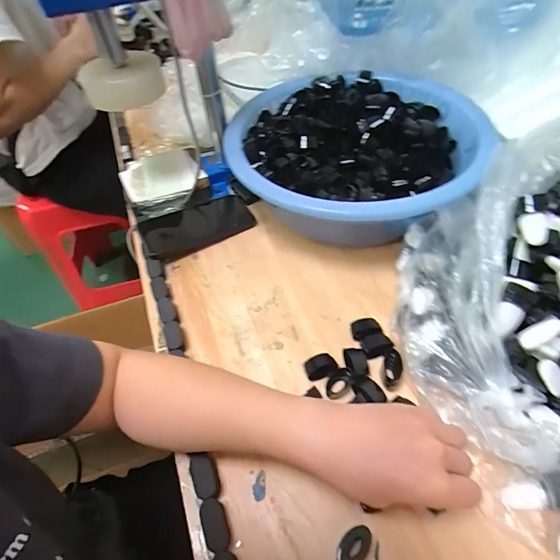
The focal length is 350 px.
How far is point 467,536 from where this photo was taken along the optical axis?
27.7 centimetres

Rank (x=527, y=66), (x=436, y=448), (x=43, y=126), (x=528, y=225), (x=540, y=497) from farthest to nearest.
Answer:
1. (x=43, y=126)
2. (x=527, y=66)
3. (x=528, y=225)
4. (x=540, y=497)
5. (x=436, y=448)

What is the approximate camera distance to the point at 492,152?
428mm

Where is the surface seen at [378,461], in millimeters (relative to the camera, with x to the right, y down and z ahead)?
(65, 119, 232)

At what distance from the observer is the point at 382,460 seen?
23.1cm

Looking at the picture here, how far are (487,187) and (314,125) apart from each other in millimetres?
276

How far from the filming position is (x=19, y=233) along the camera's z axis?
4.660 feet

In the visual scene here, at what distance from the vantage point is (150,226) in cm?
70.8

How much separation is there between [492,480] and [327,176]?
0.385m

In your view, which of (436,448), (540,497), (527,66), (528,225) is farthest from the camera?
(527,66)

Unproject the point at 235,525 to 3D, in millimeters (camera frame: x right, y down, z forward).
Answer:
(-37, 203, 292)

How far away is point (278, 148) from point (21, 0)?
19.72 inches

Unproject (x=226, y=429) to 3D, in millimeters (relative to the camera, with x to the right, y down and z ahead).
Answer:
(-40, 112, 267)

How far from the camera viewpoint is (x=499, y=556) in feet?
0.885

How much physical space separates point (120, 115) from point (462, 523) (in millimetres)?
834

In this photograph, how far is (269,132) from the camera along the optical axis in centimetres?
52.6

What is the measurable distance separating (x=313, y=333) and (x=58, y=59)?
2.387 feet

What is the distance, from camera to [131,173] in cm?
56.8

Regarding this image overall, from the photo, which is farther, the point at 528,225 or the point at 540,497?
the point at 528,225

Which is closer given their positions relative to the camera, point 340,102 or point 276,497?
point 276,497

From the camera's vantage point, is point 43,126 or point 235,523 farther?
point 43,126

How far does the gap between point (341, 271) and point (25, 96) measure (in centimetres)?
64.2

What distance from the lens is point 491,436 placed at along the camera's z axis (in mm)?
272
